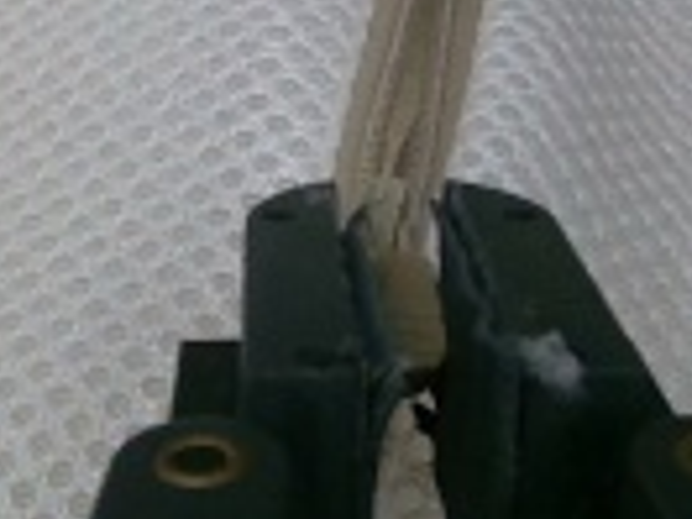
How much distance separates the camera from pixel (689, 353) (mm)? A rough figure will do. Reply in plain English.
Looks like 141 millimeters.
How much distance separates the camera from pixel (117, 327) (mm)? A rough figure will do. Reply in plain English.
Looks like 143 millimeters.
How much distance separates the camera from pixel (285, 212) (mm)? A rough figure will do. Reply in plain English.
Looks like 101 millimeters.
